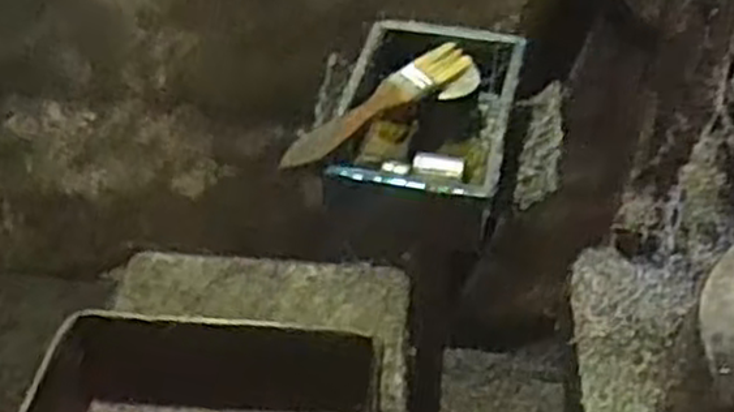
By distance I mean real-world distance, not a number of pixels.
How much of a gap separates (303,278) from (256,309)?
6.8 cm

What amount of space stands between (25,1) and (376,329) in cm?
79.0

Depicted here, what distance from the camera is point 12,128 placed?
5.188 feet

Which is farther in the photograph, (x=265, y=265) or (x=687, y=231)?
(x=265, y=265)

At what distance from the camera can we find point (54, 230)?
5.646 ft

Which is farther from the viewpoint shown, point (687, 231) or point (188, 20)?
point (188, 20)

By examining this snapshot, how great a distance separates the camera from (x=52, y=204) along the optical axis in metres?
1.688

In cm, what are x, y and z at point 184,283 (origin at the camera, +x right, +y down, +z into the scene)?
(-19.5, 8.3, 102.9)

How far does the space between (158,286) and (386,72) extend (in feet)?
1.718

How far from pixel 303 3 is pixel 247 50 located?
0.124 metres

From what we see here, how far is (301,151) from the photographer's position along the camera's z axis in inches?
19.91

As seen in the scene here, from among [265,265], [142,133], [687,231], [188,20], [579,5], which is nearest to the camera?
[687,231]

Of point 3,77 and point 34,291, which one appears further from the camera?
point 34,291

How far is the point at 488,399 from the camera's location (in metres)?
1.120

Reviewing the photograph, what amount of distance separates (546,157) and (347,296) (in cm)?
48.5

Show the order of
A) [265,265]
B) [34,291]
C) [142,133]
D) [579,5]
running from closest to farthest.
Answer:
[265,265], [579,5], [142,133], [34,291]

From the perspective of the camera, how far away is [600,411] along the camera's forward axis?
459 mm

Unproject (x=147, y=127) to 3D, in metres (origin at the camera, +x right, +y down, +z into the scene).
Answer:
(-0.354, -0.128, 1.554)

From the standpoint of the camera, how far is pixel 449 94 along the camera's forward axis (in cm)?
58.3

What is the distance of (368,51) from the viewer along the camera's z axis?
23.29 inches

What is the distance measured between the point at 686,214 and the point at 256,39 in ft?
3.120

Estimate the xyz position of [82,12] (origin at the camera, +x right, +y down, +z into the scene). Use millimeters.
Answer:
(-418, -285, 1412)

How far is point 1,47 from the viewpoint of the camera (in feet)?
4.837
